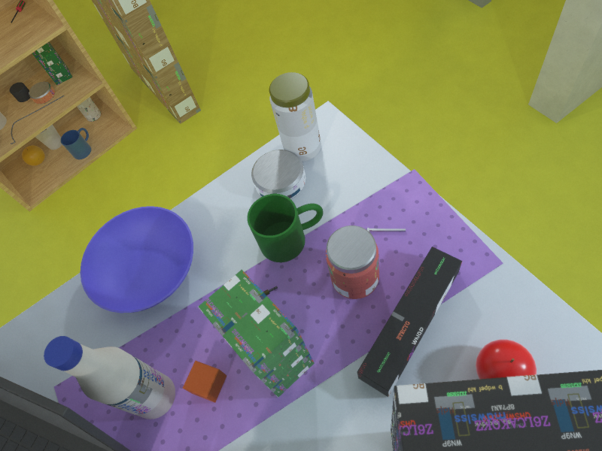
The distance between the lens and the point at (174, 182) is 191.3 cm.
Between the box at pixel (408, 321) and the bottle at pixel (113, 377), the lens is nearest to the bottle.
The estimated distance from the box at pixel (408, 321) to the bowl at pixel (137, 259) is 42.9 cm.
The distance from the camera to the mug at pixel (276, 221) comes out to 77.6 cm.
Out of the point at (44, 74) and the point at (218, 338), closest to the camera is the point at (218, 338).
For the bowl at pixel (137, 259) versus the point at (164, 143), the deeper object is the point at (164, 143).
